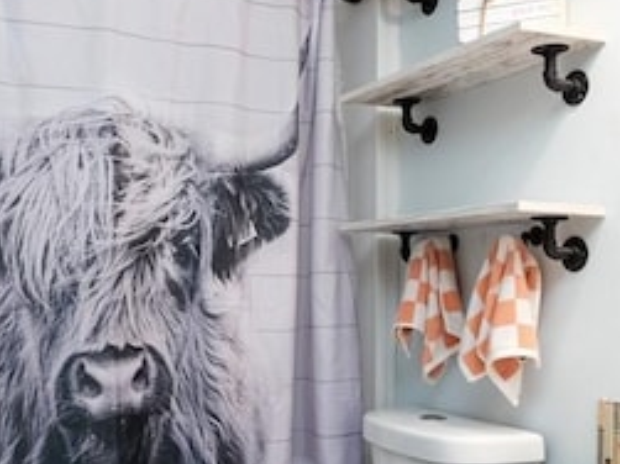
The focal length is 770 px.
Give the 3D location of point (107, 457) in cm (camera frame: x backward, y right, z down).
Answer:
(-170, -45, 51)

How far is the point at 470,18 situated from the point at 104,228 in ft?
2.90

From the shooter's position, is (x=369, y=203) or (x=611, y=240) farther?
(x=369, y=203)

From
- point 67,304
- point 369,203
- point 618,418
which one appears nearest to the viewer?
point 618,418

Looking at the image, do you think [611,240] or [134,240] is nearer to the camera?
[611,240]

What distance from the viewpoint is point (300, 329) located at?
76.4 inches

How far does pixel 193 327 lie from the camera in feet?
5.89

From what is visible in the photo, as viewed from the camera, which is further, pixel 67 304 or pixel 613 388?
pixel 67 304

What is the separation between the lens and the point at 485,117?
5.64ft

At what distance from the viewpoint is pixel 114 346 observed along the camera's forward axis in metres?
1.72

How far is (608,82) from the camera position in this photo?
1.39 metres

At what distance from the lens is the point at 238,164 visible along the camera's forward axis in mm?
1875

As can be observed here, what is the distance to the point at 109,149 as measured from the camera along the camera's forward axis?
1.75m

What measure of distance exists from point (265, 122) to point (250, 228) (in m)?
0.27

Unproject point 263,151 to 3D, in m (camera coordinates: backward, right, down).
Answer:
(-1.91, -0.11, -0.19)

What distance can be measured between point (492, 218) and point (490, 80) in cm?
37

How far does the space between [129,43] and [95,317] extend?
622 mm

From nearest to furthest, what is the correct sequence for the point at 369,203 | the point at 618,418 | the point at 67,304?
the point at 618,418 → the point at 67,304 → the point at 369,203

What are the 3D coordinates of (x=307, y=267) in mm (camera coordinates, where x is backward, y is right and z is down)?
(-1949, -6, 95)

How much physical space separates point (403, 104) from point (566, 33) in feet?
1.92

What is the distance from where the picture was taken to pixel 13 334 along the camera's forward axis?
5.39 feet

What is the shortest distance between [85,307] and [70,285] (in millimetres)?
58

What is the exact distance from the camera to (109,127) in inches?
68.9
